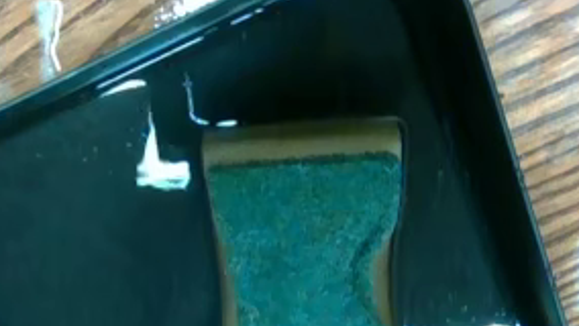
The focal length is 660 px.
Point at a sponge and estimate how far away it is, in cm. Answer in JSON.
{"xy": [300, 282], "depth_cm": 19.3}
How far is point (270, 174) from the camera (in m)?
0.18
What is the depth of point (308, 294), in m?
0.20
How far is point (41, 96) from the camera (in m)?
0.20
